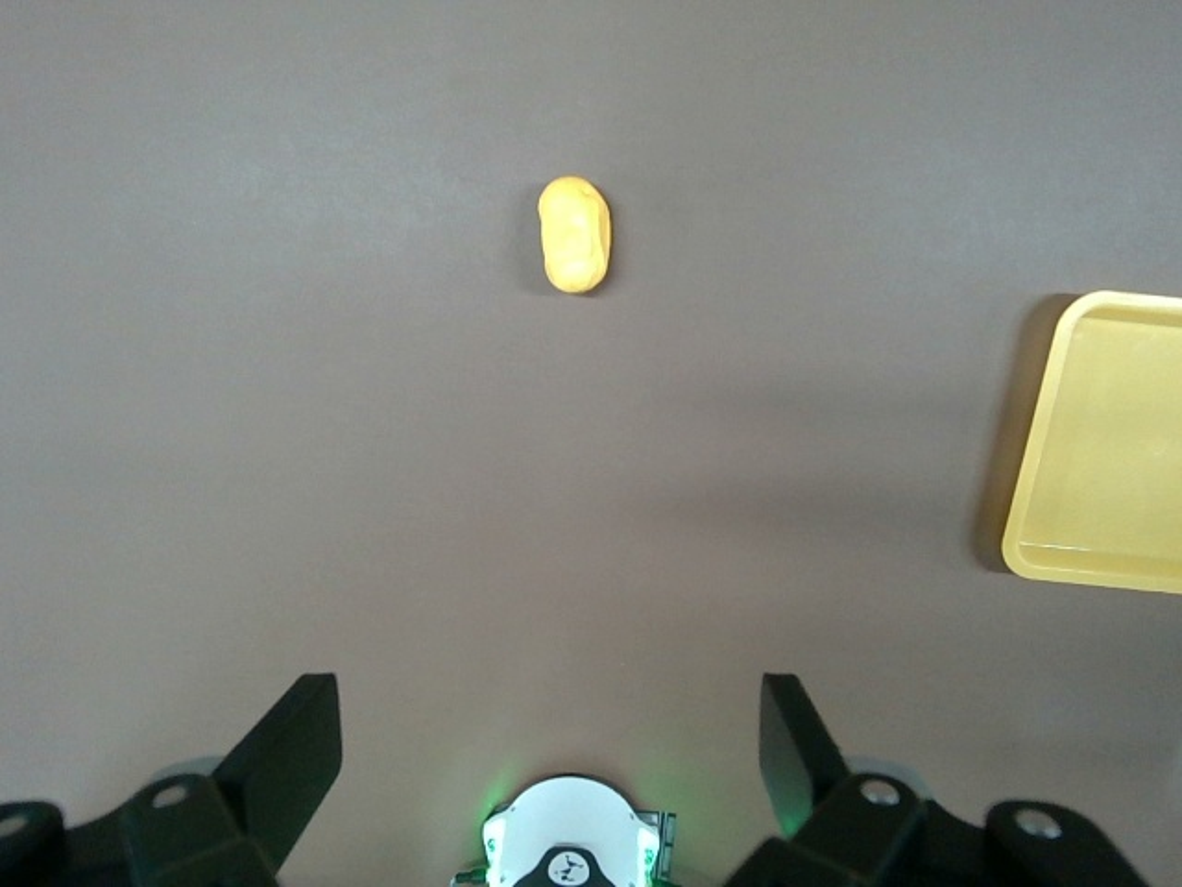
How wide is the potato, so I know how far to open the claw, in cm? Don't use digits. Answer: six centimetres
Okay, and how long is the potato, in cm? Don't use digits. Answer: nine centimetres
